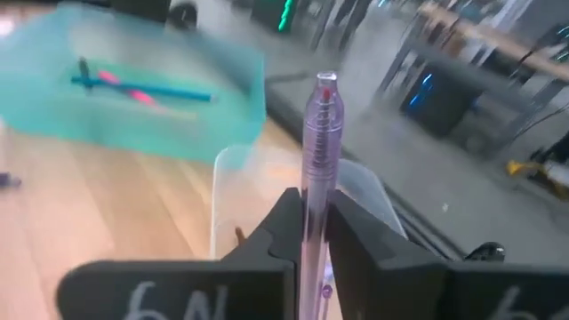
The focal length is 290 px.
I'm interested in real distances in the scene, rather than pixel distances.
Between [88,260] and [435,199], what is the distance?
2.02 metres

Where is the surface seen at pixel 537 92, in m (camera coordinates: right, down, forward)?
(2.180, -0.571, 2.468)

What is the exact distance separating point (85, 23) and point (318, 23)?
10.912ft

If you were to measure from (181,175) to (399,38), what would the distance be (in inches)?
132.49

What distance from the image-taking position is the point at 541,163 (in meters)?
2.55

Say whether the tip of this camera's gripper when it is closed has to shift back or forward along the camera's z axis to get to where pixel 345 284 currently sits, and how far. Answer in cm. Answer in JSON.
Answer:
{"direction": "back", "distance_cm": 3.0}

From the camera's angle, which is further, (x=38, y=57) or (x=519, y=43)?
(x=519, y=43)

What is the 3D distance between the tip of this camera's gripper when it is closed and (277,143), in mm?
286

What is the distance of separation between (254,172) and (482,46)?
9.971 feet

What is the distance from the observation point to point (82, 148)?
29.1 centimetres

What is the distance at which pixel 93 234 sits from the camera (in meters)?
0.23

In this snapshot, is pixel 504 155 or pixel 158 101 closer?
pixel 158 101

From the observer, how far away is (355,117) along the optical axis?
239.7 centimetres

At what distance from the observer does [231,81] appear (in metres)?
0.45

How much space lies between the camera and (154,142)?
0.30 m

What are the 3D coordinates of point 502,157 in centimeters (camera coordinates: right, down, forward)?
(205.0, -1.4, 268.9)

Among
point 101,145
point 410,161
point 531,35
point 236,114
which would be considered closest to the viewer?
point 101,145

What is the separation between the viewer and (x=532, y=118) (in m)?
2.54

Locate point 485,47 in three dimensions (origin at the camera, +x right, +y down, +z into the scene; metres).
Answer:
(1.788, -0.991, 2.541)

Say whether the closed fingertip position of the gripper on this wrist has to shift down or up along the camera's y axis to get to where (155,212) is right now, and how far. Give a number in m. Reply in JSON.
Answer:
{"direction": "down", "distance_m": 0.029}

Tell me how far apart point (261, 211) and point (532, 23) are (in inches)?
129.04

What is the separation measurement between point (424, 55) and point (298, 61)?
47.12 inches

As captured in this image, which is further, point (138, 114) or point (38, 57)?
point (38, 57)

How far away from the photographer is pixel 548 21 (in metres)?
2.40

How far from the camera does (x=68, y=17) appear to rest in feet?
1.15

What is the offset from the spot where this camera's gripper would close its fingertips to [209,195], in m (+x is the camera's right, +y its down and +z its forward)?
(-0.087, 0.018, 0.186)

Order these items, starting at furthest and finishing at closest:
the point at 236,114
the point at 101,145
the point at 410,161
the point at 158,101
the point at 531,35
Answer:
the point at 531,35, the point at 410,161, the point at 236,114, the point at 158,101, the point at 101,145
